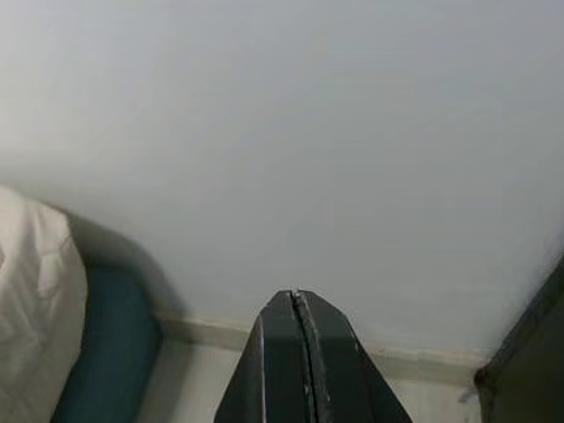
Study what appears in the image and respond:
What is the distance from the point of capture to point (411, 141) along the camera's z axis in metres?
0.499

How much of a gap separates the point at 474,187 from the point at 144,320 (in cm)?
50.8

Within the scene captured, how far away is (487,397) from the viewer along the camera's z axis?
0.739m

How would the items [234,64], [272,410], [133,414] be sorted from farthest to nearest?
[133,414], [234,64], [272,410]

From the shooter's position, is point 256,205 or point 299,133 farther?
point 256,205

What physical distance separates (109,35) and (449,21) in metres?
0.275

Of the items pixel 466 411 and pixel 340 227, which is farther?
pixel 466 411

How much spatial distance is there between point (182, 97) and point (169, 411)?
0.540 metres

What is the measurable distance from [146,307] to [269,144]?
397 mm

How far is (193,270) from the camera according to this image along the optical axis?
737 mm

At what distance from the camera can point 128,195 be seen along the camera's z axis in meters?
0.628

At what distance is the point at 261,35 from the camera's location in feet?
1.450

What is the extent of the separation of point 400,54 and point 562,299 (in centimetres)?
29.2

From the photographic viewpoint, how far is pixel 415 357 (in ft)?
2.649

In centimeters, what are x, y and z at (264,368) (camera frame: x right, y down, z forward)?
(-0.3, 2.3, 7.9)

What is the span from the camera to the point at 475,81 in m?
0.444

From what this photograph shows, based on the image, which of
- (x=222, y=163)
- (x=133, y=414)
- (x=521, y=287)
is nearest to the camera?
(x=222, y=163)

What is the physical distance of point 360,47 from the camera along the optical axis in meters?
0.437

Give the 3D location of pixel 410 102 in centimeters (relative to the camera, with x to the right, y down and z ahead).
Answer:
(10.8, -9.1, 46.8)

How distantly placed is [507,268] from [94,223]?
49.9 centimetres

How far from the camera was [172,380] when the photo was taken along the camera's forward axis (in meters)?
0.861

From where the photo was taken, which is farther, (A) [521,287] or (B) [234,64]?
(A) [521,287]

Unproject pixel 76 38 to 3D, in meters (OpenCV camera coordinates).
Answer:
(-0.179, -0.150, 0.472)
